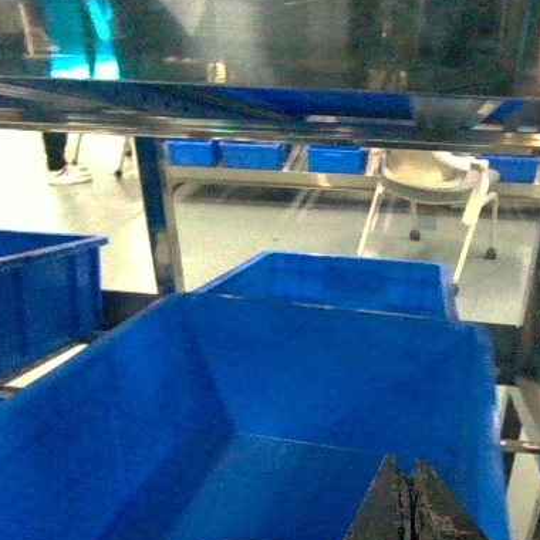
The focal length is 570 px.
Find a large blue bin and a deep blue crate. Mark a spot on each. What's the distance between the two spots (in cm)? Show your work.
Large blue bin: at (225, 418), depth ≈ 65.2 cm
Deep blue crate: at (418, 289), depth ≈ 104.2 cm
Gap across the image ≈ 32.6 cm
Depth gap = 104.2 - 65.2 = 39.0 cm
Straight-line distance = sqrt(gap across the image^2 + depth gap^2) = sqrt(32.6^2 + 39.0^2) = 50.8 cm
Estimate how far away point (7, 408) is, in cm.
37.2
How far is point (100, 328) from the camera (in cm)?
111.7
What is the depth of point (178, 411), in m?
0.616
